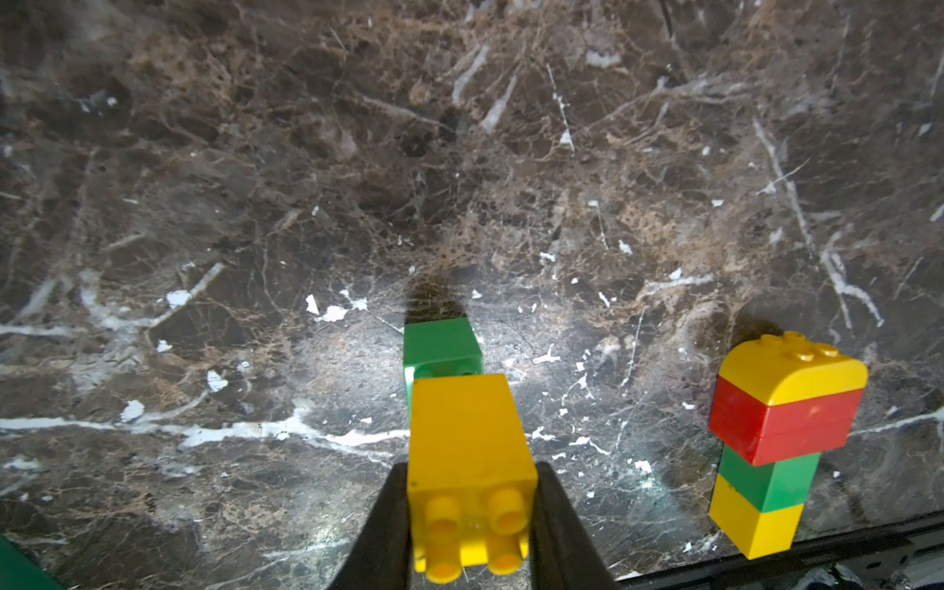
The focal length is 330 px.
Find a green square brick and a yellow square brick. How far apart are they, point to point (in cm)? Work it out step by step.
Green square brick: pixel (442, 345), depth: about 14.0 cm
Yellow square brick: pixel (467, 434), depth: about 9.1 cm
Gap in the image plane: about 1.9 cm
Depth gap = 14.0 - 9.1 = 4.9 cm
Straight-line distance = sqrt(gap in the image plane^2 + depth gap^2) = sqrt(1.9^2 + 4.9^2) = 5.3 cm
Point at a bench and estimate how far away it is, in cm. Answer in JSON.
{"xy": [255, 152], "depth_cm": 13.0}
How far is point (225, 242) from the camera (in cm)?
13.8
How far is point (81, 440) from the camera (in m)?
0.152
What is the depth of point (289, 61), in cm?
12.4
